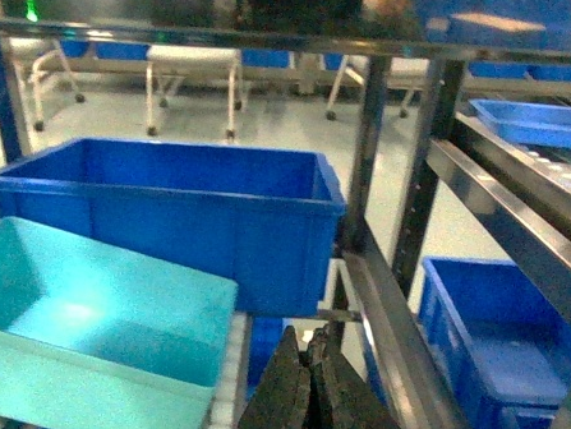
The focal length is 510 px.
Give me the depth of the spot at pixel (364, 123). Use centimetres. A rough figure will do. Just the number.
93
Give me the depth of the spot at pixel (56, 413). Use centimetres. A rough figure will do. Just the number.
47
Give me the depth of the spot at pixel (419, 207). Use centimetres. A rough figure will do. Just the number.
99
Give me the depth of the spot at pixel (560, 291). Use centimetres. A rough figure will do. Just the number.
49
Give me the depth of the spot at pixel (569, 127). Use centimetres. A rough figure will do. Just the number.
96
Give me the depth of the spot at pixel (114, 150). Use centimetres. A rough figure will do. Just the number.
100
